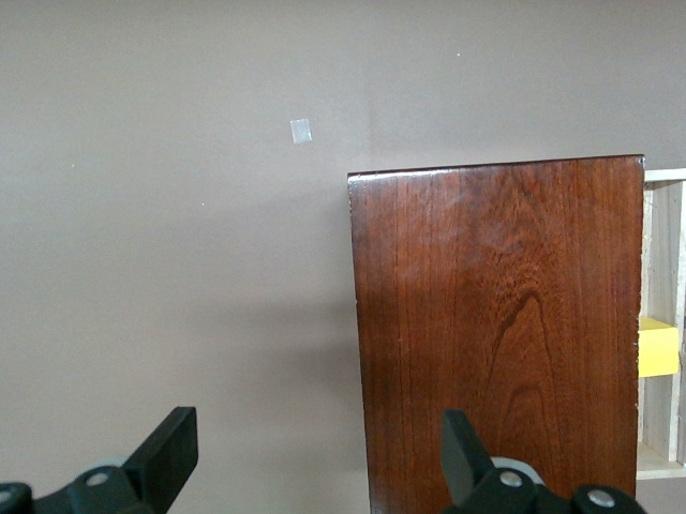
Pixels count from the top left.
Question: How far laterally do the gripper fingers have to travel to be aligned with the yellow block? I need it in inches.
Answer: Right 12.7 inches

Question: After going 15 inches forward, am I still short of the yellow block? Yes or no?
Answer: No

